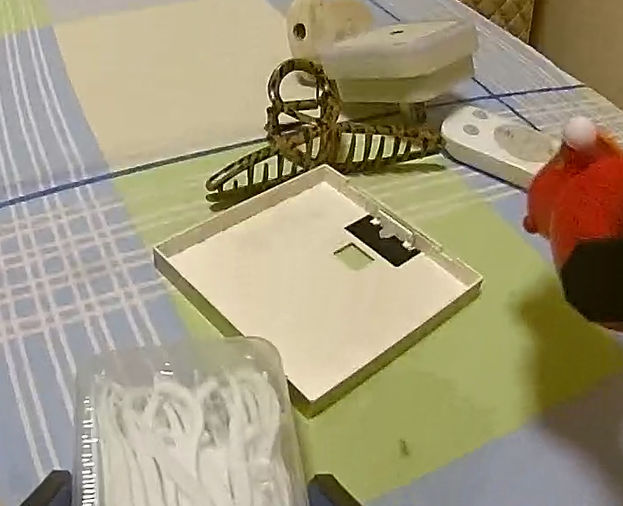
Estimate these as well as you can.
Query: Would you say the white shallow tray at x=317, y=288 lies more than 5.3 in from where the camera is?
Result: yes
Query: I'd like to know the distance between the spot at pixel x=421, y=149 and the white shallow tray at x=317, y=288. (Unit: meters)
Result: Approximately 0.107 m.
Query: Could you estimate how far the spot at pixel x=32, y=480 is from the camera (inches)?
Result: Maybe 6.5 in.
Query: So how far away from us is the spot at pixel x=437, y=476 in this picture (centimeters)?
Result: About 18.5 cm from the camera.
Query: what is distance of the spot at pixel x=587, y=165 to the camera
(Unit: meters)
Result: The camera is 0.167 m from the spot at pixel x=587, y=165.
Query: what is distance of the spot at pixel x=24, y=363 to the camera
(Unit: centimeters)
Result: Depth: 19.6 cm.
